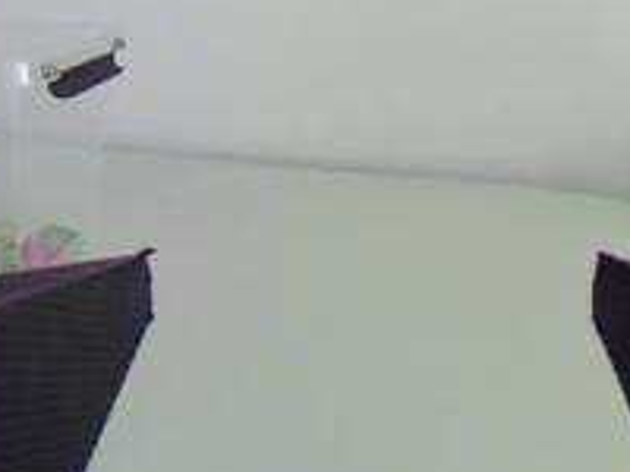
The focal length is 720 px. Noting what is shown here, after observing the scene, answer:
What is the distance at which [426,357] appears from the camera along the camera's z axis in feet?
1.522

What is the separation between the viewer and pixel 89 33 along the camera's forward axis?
531 mm

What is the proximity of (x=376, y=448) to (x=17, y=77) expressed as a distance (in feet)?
0.974

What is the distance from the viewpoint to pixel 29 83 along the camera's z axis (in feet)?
1.370

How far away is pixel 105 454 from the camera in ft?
1.165

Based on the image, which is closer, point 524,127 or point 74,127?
point 74,127

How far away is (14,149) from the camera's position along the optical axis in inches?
16.55

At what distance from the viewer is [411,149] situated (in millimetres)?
819

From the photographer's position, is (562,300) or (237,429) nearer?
(237,429)

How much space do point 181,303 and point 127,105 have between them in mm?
397

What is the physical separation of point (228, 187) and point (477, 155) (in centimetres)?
29.1

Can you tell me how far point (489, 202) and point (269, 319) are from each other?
33.4 cm

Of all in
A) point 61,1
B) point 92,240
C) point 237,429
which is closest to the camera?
point 237,429

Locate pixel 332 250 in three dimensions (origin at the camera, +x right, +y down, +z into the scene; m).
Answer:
(0.015, 0.012, 0.614)

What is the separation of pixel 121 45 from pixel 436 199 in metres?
0.370

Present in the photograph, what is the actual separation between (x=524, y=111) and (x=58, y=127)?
20.83 inches

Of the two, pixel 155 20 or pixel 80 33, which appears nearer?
pixel 80 33

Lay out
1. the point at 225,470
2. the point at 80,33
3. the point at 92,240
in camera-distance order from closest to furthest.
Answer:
the point at 225,470 < the point at 80,33 < the point at 92,240

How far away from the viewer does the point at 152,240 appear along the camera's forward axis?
60.3 cm

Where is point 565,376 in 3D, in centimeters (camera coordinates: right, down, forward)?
(16.0, 9.7, 44.5)

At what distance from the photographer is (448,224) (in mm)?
674

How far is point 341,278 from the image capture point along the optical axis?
0.564 meters

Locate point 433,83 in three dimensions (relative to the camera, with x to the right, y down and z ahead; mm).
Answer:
(133, -171, 785)
